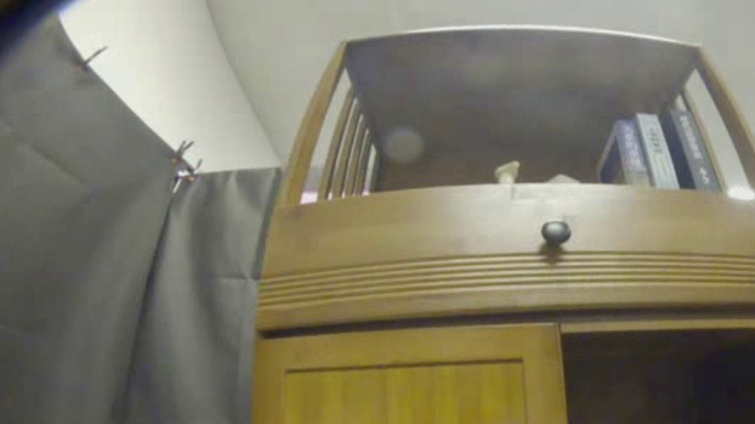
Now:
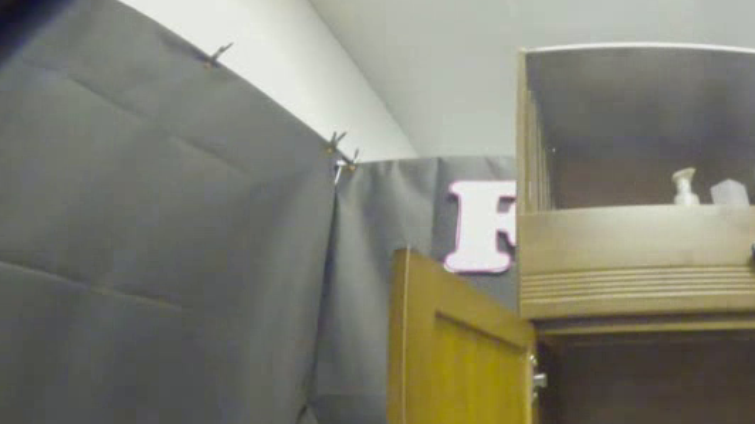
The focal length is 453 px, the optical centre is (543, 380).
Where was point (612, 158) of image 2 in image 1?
[440, 158]
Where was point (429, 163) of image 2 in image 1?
[267, 174]
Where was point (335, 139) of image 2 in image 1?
[182, 148]
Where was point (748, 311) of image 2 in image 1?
[532, 311]
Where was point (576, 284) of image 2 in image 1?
[315, 285]
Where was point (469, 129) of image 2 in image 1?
hidden
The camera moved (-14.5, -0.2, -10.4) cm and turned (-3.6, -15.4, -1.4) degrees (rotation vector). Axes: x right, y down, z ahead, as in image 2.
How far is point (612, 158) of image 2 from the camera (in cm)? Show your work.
Match in image 1: (440, 158)
Lens distortion: too large to triangulate
Depth by eye ~ 97.8 cm
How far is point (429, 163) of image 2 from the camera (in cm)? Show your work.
Match in image 1: (267, 174)
Lens distortion: too large to triangulate
Depth by eye ~ 128.8 cm
